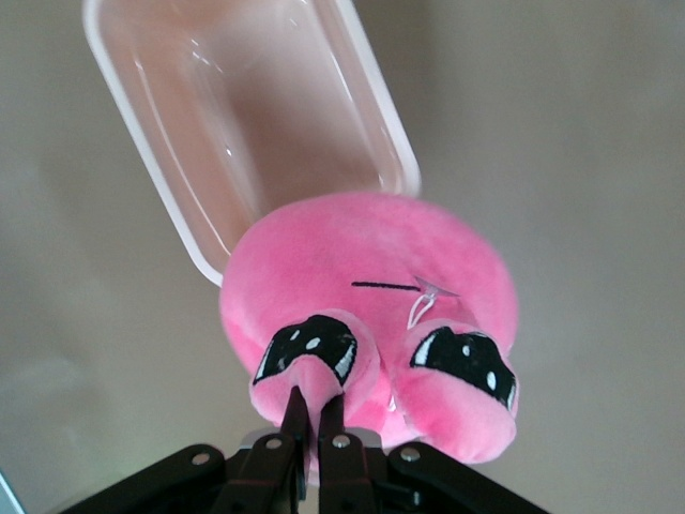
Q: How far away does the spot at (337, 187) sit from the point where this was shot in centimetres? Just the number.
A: 51.8
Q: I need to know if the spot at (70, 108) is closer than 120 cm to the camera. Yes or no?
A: yes
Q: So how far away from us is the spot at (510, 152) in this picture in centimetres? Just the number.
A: 49.6
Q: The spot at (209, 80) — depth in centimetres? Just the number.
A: 51.0
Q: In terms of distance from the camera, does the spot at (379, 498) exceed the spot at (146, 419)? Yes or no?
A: no
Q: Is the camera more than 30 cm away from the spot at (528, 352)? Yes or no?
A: yes
